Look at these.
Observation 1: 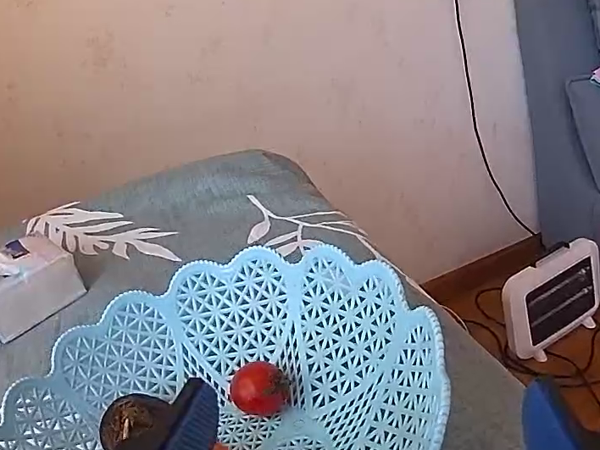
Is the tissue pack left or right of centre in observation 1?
left
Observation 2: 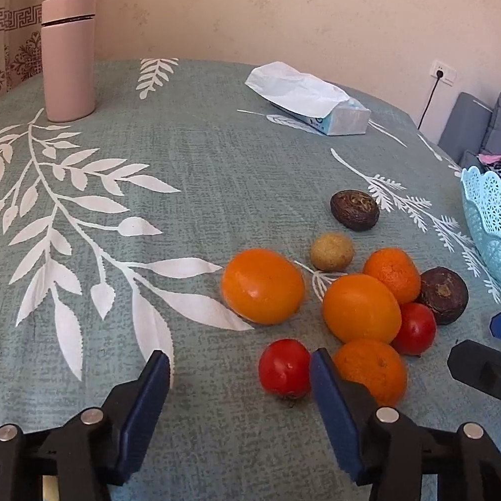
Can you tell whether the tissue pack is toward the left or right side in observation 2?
right
